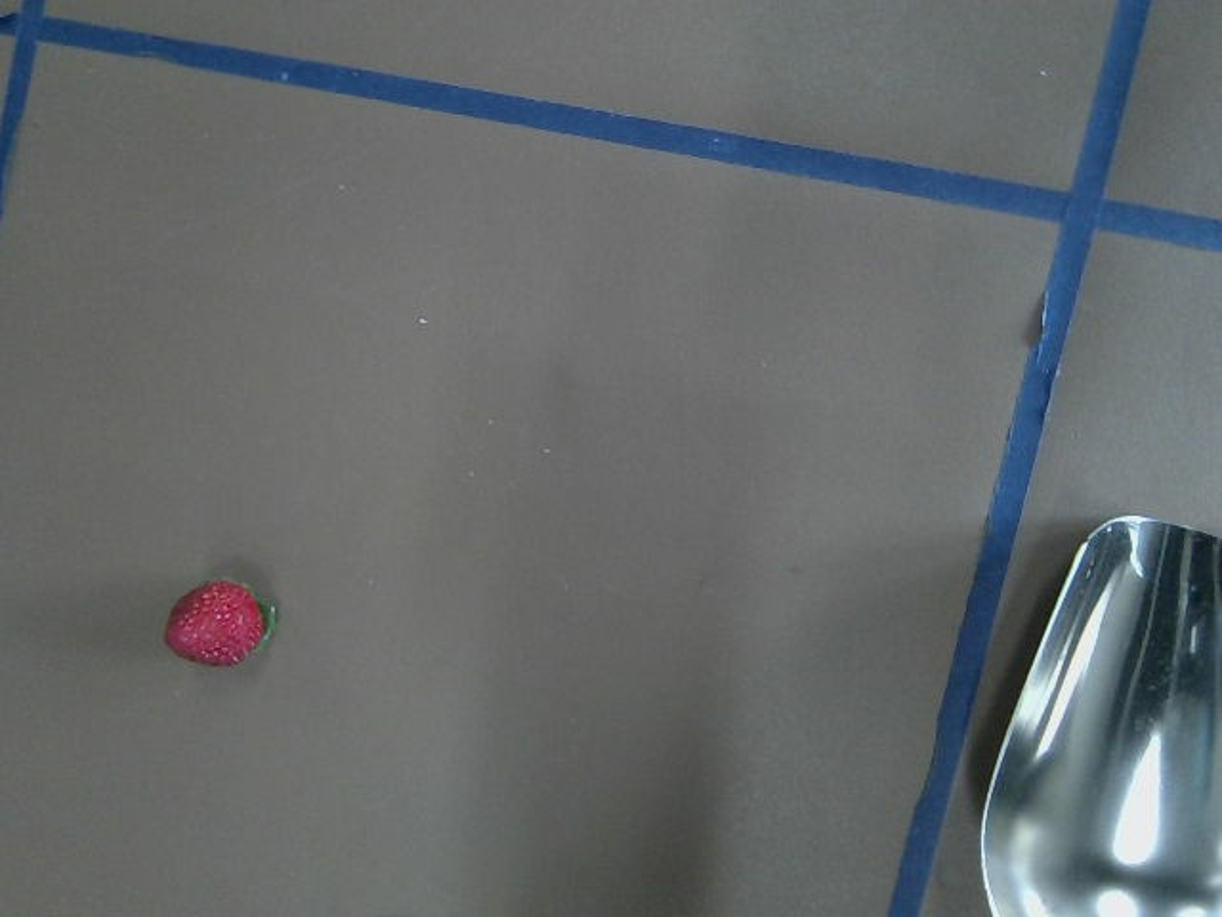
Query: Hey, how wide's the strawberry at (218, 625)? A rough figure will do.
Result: 0.03 m
